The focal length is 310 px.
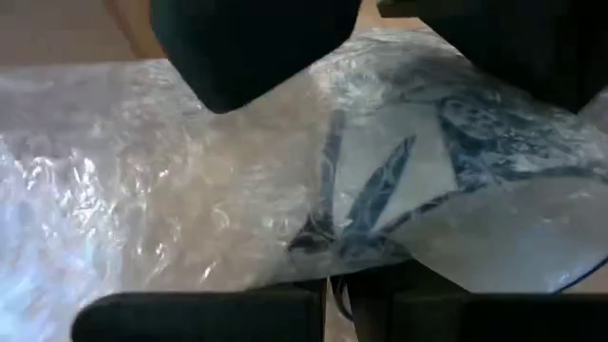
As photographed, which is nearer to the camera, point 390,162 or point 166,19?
point 166,19

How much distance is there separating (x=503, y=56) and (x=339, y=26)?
0.222 ft

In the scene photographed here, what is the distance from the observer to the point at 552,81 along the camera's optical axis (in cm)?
10.3

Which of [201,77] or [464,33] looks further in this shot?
[464,33]

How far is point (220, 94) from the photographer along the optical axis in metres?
0.07

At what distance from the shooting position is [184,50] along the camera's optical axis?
65 millimetres

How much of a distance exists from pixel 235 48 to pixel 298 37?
14 mm

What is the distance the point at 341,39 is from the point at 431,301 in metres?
0.06

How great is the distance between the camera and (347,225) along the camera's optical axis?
0.270 feet

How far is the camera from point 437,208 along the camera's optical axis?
0.272ft

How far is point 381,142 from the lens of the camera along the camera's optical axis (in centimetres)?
9.6

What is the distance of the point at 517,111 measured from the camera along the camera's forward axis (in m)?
0.10

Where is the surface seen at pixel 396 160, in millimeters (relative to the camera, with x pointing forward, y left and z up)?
(97, -28, 5)

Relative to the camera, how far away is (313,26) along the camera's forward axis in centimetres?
6.5

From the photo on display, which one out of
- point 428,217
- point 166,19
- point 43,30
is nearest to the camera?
point 166,19

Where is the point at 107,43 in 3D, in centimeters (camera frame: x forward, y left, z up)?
(22.7, 14.8, 9.8)

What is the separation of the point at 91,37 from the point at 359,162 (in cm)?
23.9
